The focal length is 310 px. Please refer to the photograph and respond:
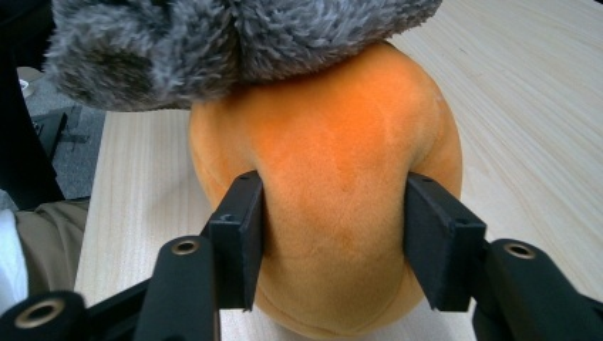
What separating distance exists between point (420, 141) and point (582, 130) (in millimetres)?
245

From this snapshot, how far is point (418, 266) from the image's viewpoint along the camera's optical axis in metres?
0.080

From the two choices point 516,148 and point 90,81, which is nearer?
point 90,81

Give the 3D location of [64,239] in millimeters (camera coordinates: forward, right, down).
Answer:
(257, -198, 58)

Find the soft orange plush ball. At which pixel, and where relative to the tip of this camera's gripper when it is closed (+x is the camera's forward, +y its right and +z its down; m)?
(334, 206), offset (-0.032, 0.000, 0.003)

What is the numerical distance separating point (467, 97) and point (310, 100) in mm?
236

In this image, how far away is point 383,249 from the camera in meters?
0.083

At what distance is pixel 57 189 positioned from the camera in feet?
1.433

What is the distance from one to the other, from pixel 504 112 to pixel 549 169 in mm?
63

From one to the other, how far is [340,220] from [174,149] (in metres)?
0.179

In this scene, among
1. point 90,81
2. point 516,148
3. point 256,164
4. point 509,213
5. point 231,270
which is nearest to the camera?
point 231,270

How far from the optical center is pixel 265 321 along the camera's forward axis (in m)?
0.150

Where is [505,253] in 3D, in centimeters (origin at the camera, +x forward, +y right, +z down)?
(6.2, 4.1, 1.7)

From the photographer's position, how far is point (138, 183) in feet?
0.667

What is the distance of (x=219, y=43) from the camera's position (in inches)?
3.39

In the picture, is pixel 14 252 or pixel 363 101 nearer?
pixel 363 101

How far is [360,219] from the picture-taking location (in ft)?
0.264

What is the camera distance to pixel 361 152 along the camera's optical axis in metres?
0.082
